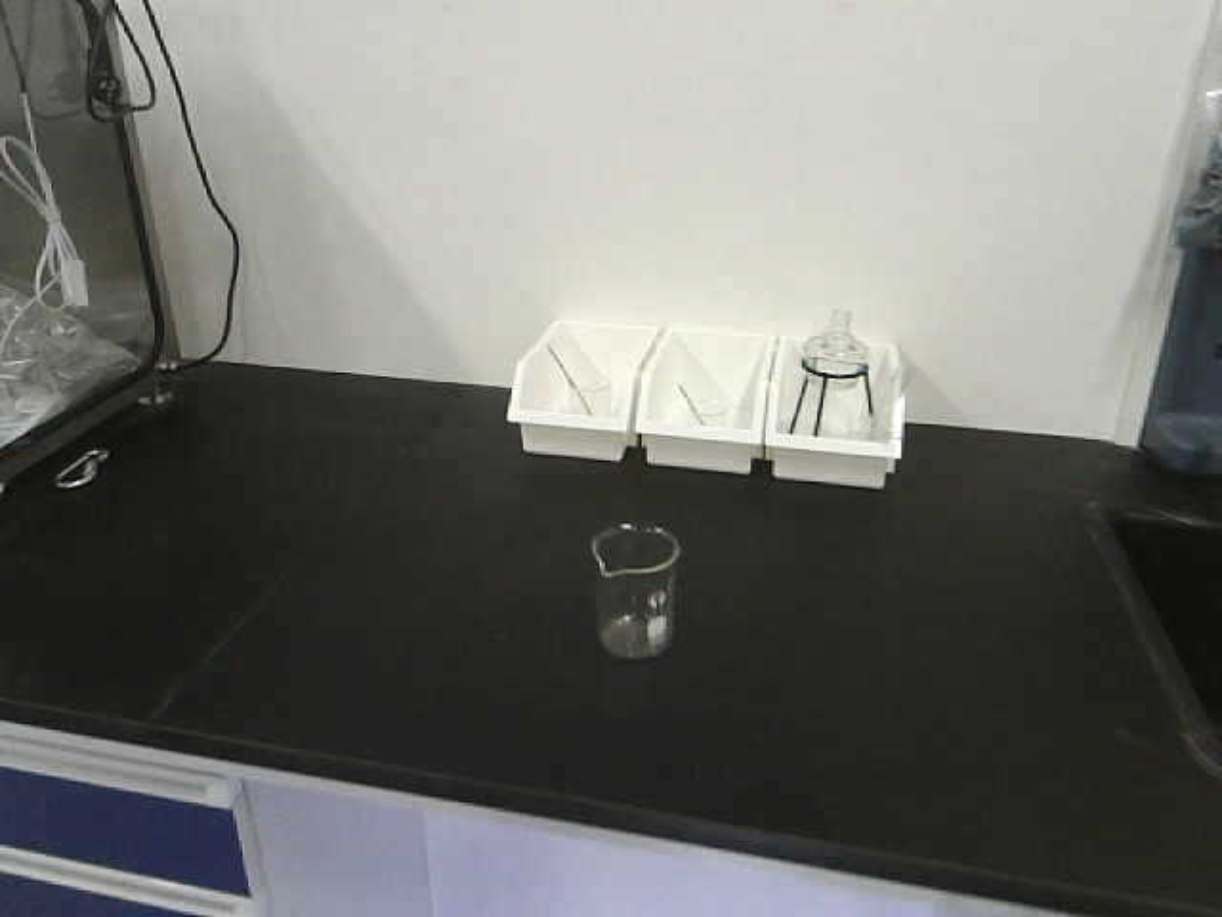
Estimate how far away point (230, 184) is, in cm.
139.3
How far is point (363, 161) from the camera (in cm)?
132.9
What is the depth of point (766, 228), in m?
1.233
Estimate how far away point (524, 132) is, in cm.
125.5
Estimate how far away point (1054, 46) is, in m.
1.078
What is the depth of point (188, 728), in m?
0.770
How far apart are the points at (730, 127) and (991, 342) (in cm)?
44.2
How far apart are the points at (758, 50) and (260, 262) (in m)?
0.794
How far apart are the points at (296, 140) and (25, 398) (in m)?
0.505
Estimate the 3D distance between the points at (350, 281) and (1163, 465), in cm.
112.1
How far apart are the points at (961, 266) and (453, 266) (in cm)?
69.3
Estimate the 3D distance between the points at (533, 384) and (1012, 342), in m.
0.629
